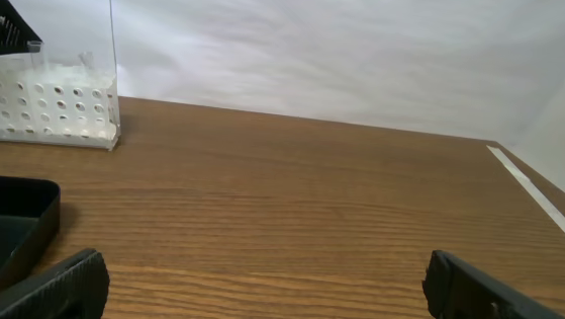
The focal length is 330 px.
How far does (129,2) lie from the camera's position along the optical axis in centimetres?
51.9

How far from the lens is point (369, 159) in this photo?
558 millimetres

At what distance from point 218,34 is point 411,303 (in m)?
0.484

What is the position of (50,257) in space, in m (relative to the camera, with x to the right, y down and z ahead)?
(-0.208, 0.088, 0.281)

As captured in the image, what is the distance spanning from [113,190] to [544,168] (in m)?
0.764

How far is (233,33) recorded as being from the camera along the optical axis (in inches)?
22.16

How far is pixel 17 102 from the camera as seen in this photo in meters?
0.390

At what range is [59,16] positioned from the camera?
0.514 m

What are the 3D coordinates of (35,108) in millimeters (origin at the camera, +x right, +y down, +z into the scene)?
(-309, -63, 397)

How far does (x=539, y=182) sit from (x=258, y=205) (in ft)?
1.707

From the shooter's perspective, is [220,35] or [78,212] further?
[220,35]

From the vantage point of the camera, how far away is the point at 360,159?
1.810 ft

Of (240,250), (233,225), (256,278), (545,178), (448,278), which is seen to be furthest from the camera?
(545,178)

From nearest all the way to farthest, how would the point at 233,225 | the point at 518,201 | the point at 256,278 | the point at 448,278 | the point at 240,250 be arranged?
the point at 448,278, the point at 256,278, the point at 240,250, the point at 233,225, the point at 518,201

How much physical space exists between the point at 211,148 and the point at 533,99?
63.9 cm

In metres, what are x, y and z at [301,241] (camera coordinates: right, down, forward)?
(0.021, 0.090, 0.362)

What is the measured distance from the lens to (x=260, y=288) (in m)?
0.299

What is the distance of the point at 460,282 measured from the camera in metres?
0.084

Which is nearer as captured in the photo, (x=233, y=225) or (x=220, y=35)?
(x=233, y=225)

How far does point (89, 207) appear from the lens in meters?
0.343

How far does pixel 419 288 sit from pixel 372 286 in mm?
51

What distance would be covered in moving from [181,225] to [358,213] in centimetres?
21.8

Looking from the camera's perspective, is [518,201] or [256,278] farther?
[518,201]
